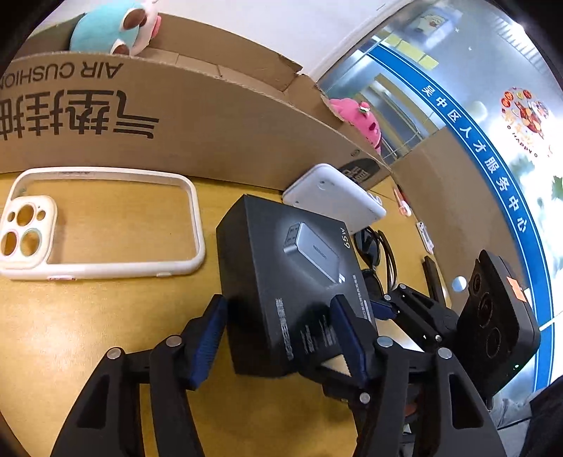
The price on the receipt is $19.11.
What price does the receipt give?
The receipt gives a price of $19.11.
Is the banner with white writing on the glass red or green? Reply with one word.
Blue
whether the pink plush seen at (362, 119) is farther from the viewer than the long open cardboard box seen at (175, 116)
yes
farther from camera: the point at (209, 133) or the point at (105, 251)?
The point at (209, 133) is farther.
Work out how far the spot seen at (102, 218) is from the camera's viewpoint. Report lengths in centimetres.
Estimated at 10 cm.
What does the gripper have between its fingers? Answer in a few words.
A black box
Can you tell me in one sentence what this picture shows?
A black gripper is at a black box on a yellow table, with a white-framed phone case, a long cardboard box holding plush toys, and a glass wall with a banner around it.
